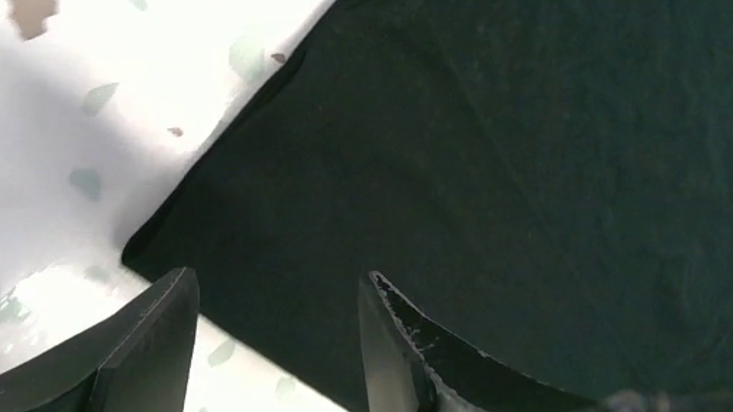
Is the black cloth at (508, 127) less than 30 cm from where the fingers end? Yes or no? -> Yes.
